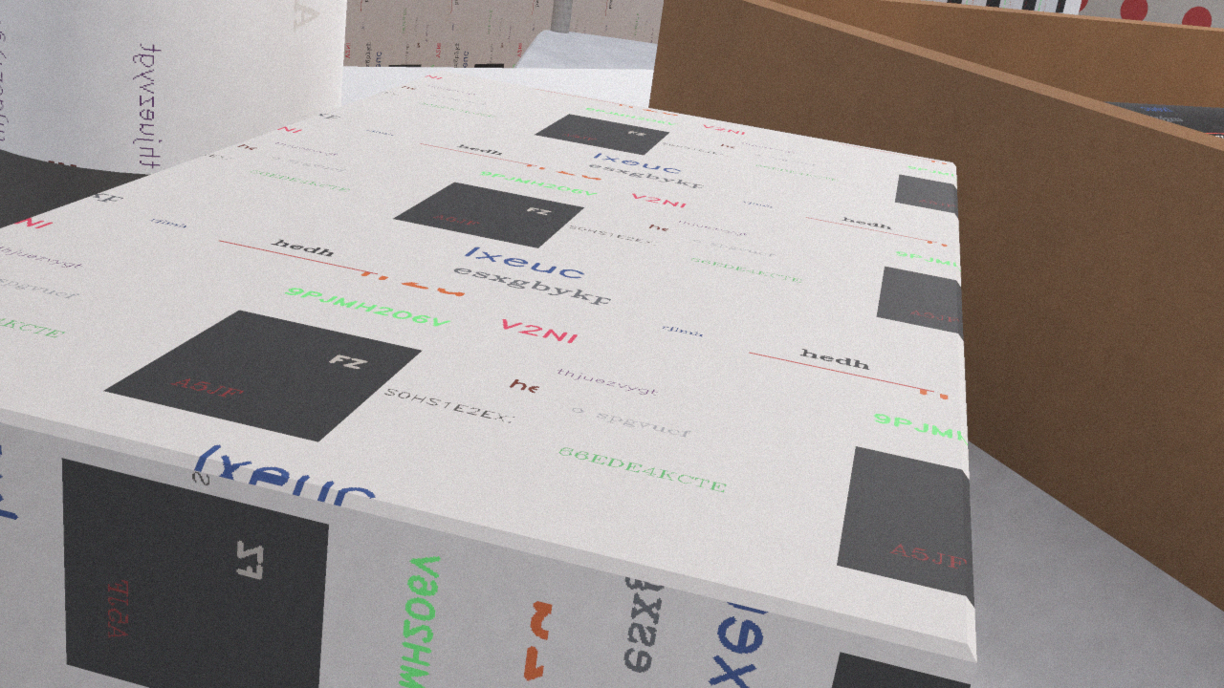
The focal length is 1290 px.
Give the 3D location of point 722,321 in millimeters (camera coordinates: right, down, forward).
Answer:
(12, -2, 141)

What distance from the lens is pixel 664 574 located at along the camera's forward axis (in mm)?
91

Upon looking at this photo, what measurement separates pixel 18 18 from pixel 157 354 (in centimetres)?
15.3

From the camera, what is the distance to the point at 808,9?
1.312 feet

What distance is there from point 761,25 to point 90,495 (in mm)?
275

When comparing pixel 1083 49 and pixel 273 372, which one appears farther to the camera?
pixel 1083 49

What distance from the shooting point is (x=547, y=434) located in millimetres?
109

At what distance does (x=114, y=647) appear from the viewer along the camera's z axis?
0.104 metres

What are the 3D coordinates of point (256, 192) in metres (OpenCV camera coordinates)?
(-0.045, -0.019, 0.163)

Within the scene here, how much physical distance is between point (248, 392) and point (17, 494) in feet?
0.063

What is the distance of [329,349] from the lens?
120mm

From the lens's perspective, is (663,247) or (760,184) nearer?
(663,247)

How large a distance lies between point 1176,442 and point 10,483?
7.82 inches

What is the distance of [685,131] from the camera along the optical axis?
235mm

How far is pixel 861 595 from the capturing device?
9.1 cm

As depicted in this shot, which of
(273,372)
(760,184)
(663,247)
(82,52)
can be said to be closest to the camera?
(273,372)

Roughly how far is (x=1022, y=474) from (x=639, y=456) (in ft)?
0.592

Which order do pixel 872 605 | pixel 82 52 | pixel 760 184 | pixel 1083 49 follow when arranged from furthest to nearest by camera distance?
pixel 1083 49 > pixel 82 52 > pixel 760 184 > pixel 872 605

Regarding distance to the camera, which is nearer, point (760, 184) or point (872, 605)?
point (872, 605)

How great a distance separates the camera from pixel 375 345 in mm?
122

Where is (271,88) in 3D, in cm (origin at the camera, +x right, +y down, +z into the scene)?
(-6.6, -5.0, 25.2)

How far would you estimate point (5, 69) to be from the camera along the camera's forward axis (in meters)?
0.241

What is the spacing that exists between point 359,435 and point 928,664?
0.155ft
